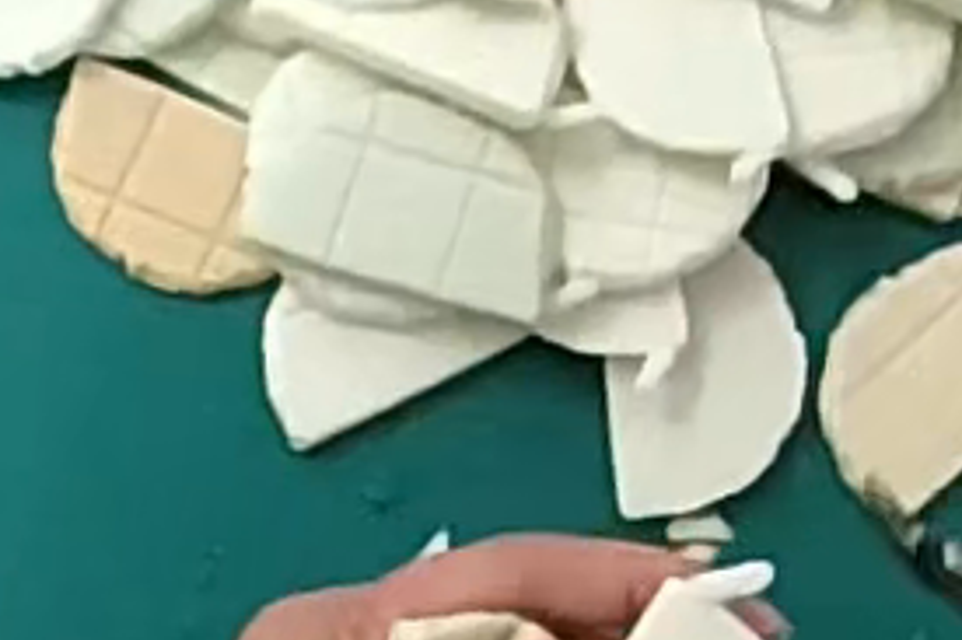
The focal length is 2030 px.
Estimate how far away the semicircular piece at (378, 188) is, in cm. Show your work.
Edges: (248, 141), (554, 232)
Real size ≈ 7.1 cm
Size in the image = sqrt((554 - 248)^2 + (232 - 141)^2) = 319 px
Distance = focal length * real size / size in the image = 2030 * 7.1 / 319 = 45.2 cm
